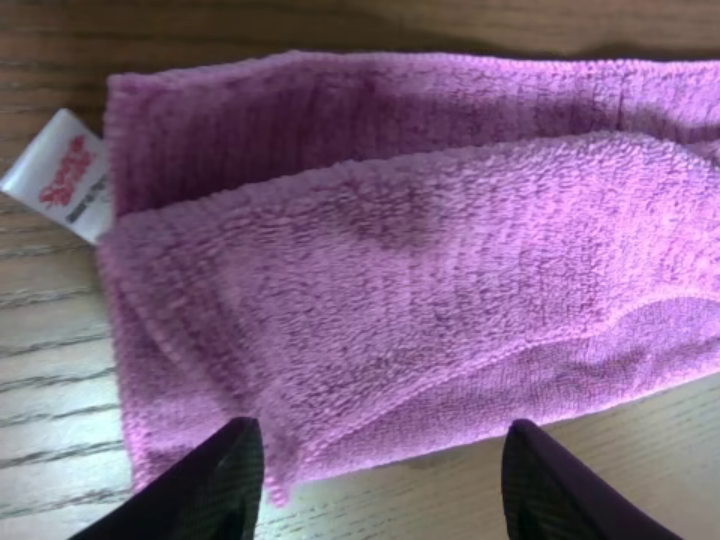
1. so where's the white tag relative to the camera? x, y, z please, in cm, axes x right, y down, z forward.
-7.5, -2.2, 11.3
